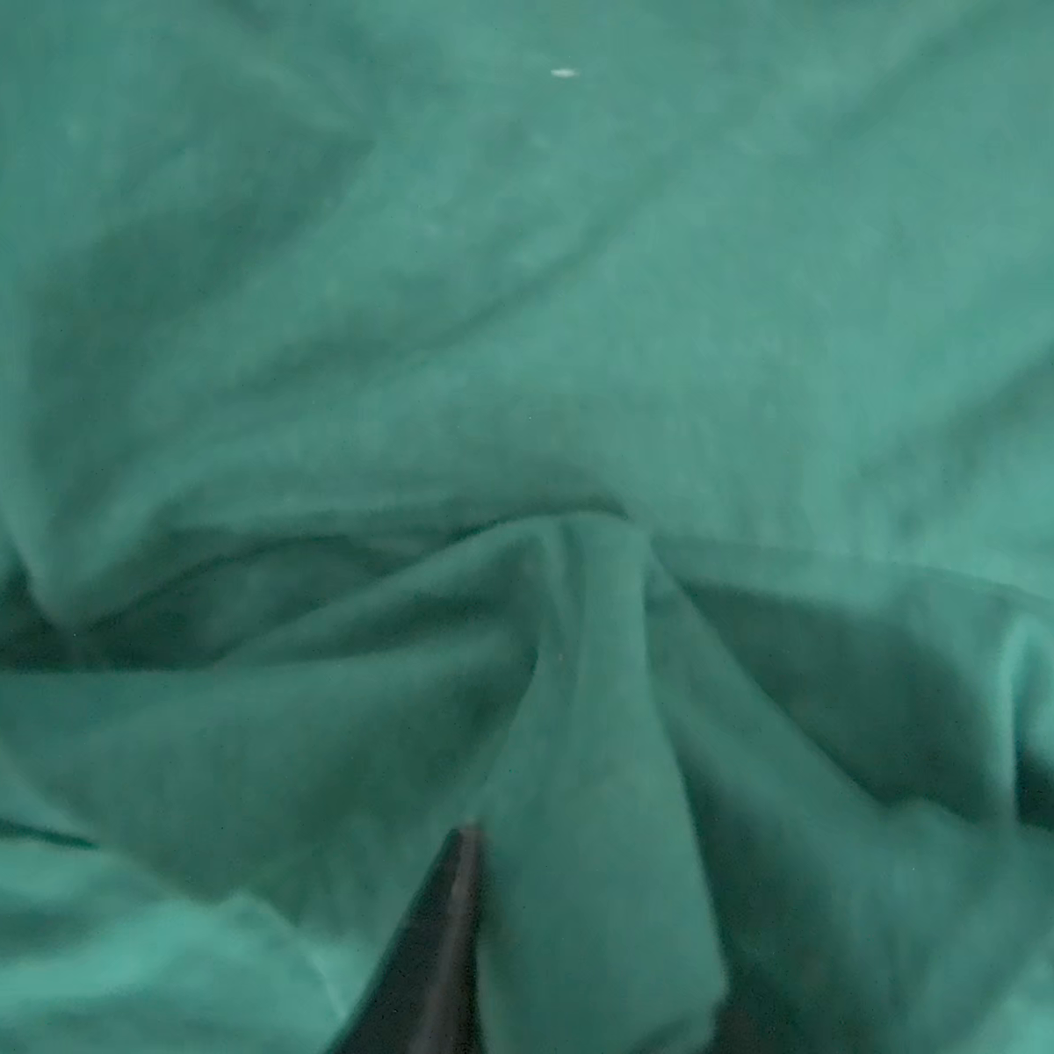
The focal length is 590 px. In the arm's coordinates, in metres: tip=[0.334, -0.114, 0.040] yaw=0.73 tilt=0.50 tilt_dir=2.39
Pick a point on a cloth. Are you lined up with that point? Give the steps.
Cloth: at (688, 436)
Where the gripper would land: (548, 804)
Error right in the image ≈ 0.028 m
Error up in the image ≈ 0.067 m
Image right, in the arm's axes = (cos(yaw), sin(yaw)) = (cos(0.73), sin(0.73)) = (0.745, 0.667)
Image up, in the arm's axes = (-sin(yaw), cos(yaw)) = (-0.667, 0.745)
Move = error right × image right + error up × image up = 0.028 × (0.745, 0.667) + 0.067 × (-0.667, 0.745) = (-0.024, 0.069) m
Target = tip + move = (0.334, -0.114) + (-0.024, 0.069) = (0.310, -0.045) m
Length of the move = √((-0.024)² + 0.069²) = 0.073 m
Lined up (within 0.02 m)? 0.073 ≥ 0.02, so no
